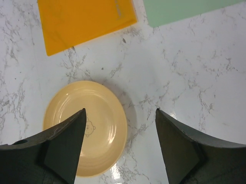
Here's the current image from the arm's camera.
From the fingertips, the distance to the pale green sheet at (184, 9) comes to 29cm.
